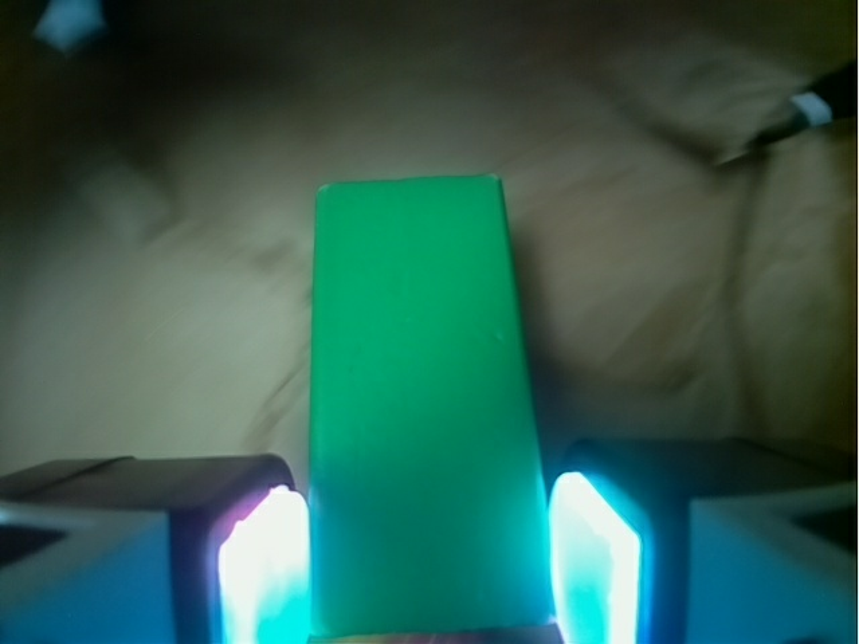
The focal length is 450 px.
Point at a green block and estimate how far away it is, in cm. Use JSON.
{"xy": [431, 535], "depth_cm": 7.1}
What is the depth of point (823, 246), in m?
0.090
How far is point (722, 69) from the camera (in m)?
0.098
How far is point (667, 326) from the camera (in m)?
0.093
